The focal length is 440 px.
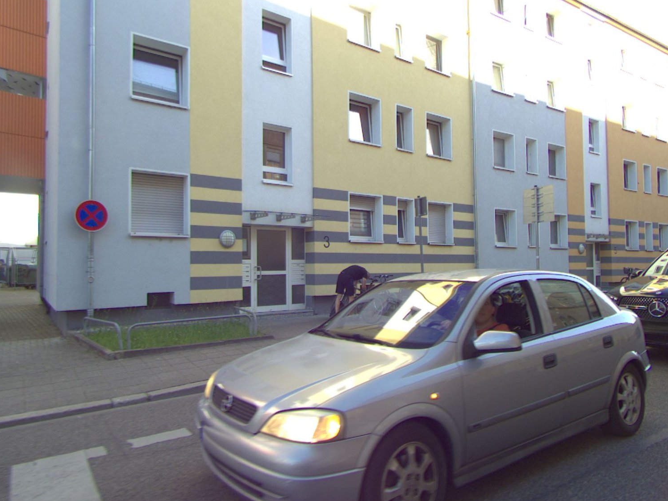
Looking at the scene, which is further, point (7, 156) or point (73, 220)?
point (7, 156)

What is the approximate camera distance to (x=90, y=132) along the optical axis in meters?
8.42

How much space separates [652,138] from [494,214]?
12483 millimetres

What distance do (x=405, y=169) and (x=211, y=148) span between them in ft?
20.7

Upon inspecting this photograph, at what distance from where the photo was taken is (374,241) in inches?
510

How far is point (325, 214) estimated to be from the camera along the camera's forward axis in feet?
38.9

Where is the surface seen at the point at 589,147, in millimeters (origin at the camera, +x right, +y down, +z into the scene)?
(11602, -4517, 20754)

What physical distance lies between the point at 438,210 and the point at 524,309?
12.0 meters

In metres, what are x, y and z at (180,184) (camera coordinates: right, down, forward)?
(-3.47, -1.44, 9.74)

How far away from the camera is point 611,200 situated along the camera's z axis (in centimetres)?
2106

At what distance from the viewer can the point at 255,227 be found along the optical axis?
41.2 ft

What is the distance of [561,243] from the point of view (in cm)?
1871

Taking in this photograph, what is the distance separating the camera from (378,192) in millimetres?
13083

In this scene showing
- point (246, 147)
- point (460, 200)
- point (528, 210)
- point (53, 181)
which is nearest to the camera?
point (53, 181)

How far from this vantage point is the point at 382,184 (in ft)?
43.2

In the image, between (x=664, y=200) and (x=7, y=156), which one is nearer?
(x=7, y=156)

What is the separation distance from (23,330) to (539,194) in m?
13.4

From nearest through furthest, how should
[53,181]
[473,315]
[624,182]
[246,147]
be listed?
1. [473,315]
2. [53,181]
3. [246,147]
4. [624,182]

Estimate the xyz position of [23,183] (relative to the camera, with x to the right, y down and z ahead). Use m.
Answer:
(-9.53, -1.97, 12.94)

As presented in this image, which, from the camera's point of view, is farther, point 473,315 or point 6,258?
point 6,258

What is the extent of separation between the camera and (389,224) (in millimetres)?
13329

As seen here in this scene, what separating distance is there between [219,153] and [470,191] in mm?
9295

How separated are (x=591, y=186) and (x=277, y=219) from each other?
53.9 feet
